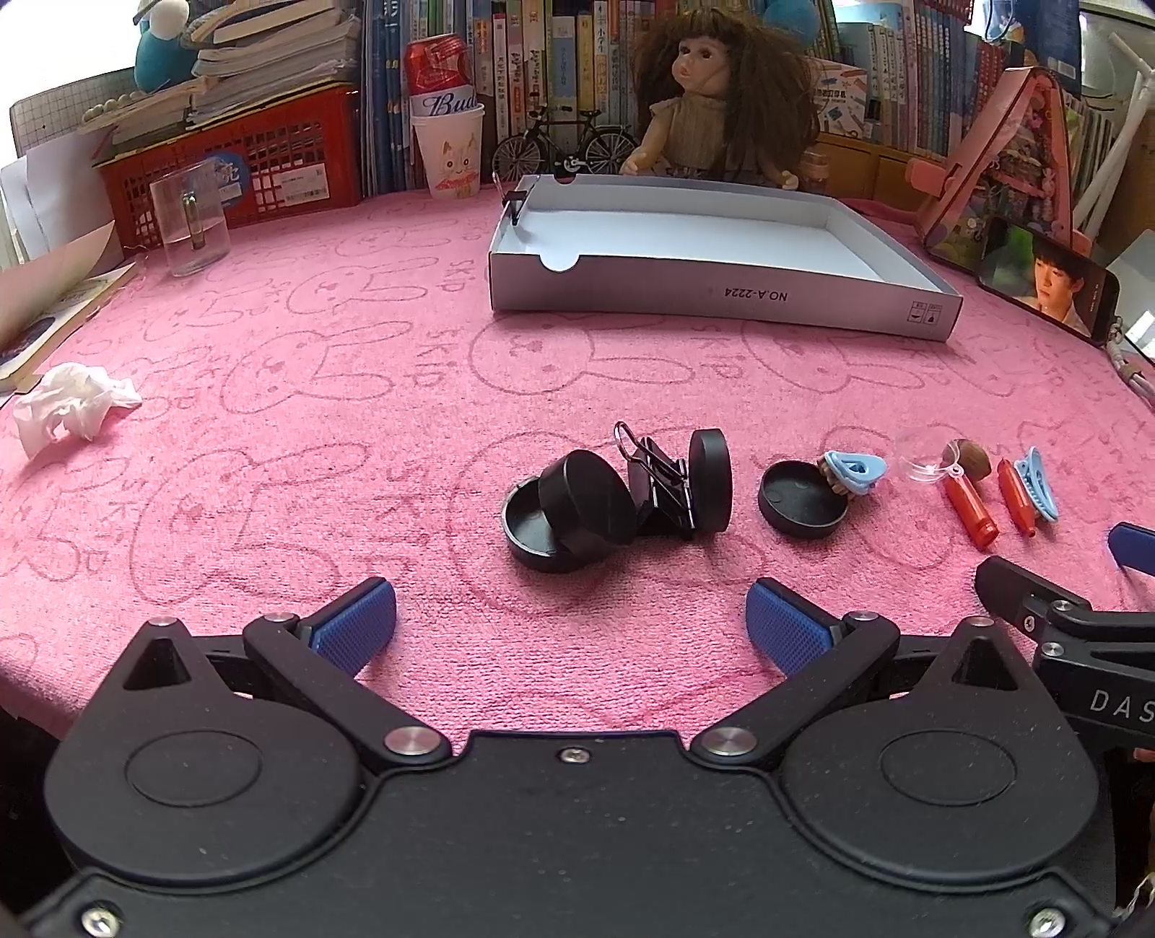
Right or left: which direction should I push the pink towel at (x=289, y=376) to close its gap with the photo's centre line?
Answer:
right
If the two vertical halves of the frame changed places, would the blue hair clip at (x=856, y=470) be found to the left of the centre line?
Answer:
yes
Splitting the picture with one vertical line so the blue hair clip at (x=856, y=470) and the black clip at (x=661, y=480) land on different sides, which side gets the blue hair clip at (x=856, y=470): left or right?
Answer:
right
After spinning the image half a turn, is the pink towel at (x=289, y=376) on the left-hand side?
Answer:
no
